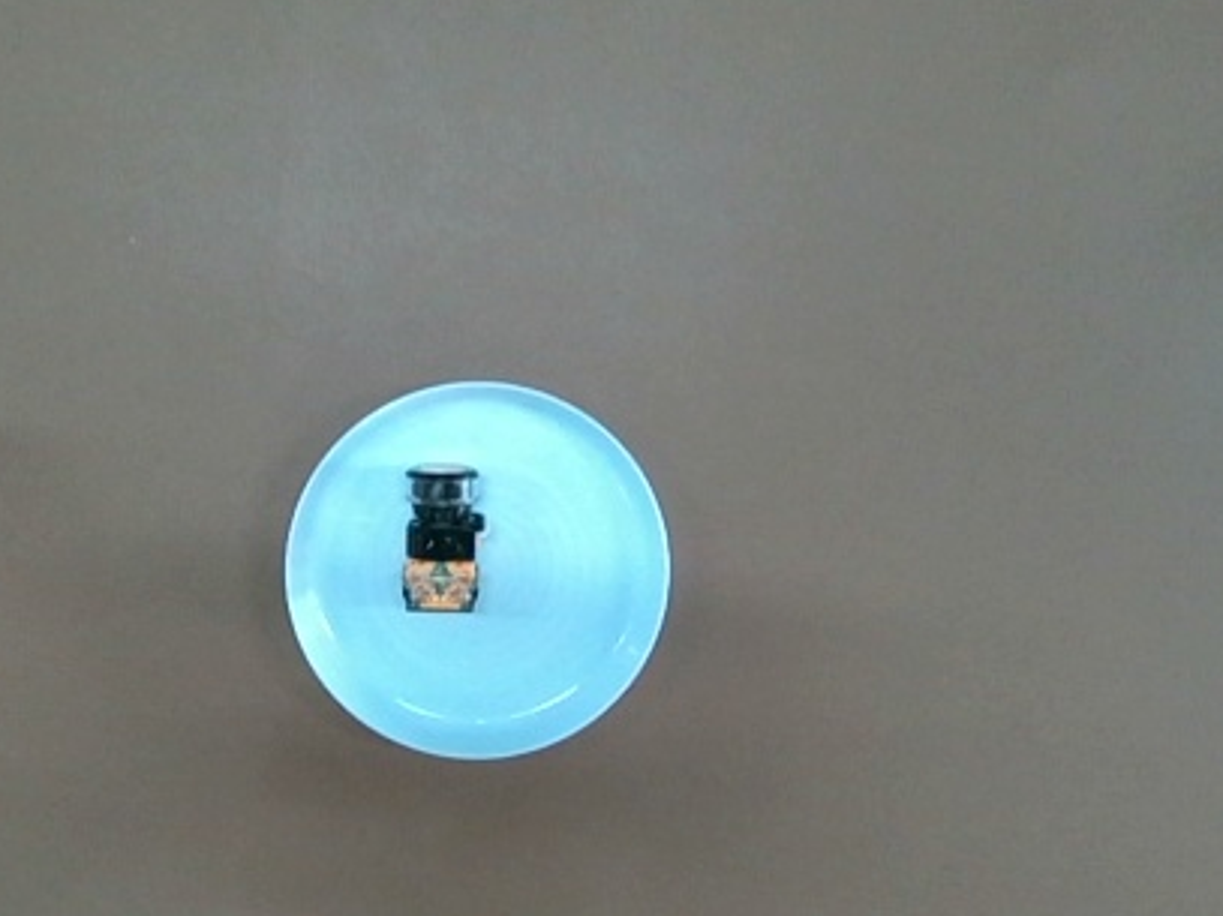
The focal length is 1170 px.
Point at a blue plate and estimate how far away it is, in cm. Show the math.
Location: (503, 680)
Edge pixels: (344, 436), (611, 704)
Size in the image = √((611 - 344)² + (704 - 436)²) = 378 px
Actual size ≈ 18.5 cm
Depth = focal length · actual size / size in the image = 1170 · 18.5 / 378 = 57.3 cm
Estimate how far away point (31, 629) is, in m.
0.58
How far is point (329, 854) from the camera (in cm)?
60.7
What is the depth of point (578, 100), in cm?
53.3
